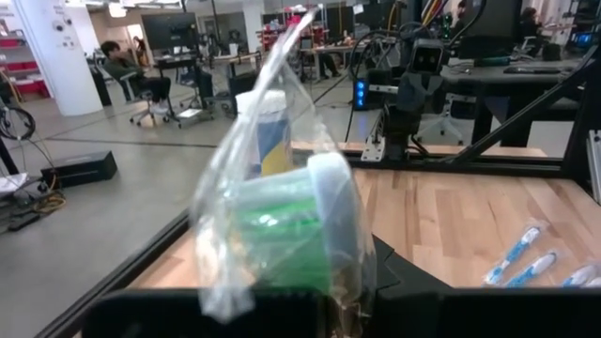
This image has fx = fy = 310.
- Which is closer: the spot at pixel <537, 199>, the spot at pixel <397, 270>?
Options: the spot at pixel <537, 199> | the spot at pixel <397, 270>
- the spot at pixel <397, 270>
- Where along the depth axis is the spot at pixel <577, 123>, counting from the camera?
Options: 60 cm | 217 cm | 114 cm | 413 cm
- 60 cm
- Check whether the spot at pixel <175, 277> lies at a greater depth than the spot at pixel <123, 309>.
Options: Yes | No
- Yes
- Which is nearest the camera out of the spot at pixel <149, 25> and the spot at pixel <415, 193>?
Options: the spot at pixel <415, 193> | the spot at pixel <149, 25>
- the spot at pixel <415, 193>
